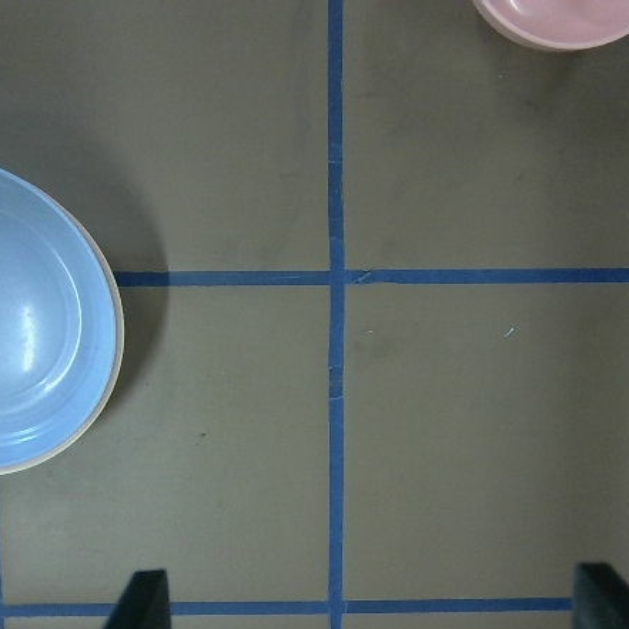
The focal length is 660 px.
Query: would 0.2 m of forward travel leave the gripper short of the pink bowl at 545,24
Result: yes
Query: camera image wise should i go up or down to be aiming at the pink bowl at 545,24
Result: up
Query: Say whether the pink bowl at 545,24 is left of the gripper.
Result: no
